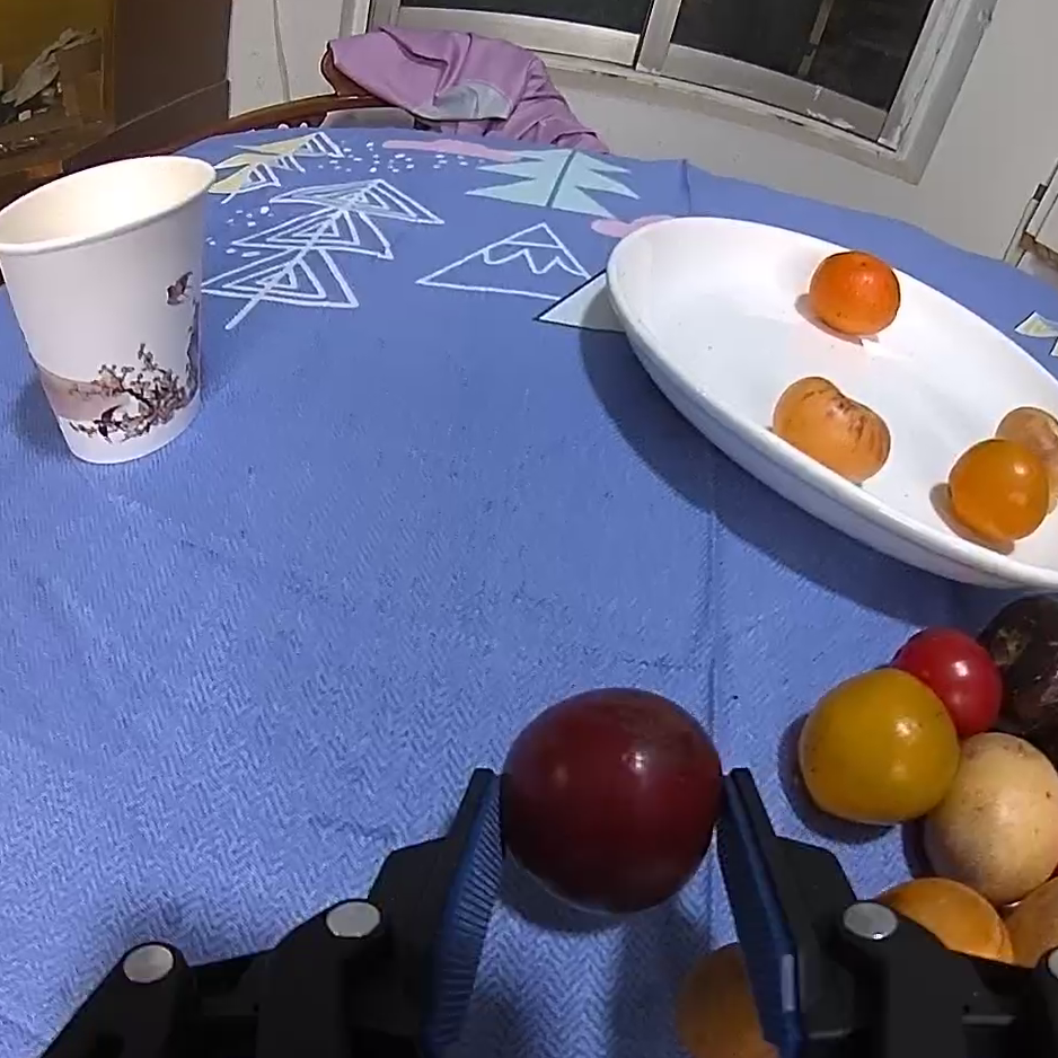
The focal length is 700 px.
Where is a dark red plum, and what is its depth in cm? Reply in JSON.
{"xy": [611, 799], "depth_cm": 10.4}
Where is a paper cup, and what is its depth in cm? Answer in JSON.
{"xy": [107, 323], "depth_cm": 14.1}
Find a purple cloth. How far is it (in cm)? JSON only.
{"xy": [451, 86], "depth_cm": 77.1}
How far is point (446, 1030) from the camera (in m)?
0.070
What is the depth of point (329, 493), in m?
0.190
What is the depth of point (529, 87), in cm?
78.3
